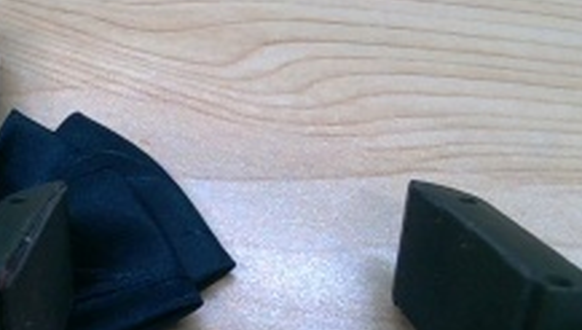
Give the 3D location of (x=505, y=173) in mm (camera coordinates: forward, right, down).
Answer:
(128, 43, 2)

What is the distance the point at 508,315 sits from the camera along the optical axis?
7.2cm

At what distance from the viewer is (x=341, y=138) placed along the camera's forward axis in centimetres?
12.9

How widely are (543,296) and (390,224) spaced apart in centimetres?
5.1

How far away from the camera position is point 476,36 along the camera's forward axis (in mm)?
149

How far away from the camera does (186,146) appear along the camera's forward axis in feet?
0.408

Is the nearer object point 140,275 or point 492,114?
point 140,275

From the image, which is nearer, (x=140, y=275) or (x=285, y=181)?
(x=140, y=275)

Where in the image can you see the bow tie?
(127, 229)

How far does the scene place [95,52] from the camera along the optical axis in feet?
0.451

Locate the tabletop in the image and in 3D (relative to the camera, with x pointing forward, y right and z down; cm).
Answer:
(425, 55), at (14.4, 3.0, -2.5)

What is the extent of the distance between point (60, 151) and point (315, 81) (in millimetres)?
62

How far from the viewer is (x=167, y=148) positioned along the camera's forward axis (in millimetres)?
124

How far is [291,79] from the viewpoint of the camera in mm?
137

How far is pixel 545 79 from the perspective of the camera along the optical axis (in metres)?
0.144

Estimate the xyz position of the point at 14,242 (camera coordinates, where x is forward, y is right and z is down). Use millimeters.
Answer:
(67, -34, 10)

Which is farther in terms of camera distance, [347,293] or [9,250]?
[347,293]

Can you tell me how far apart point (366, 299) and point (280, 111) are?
4.6 centimetres

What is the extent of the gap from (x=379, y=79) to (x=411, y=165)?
23 millimetres
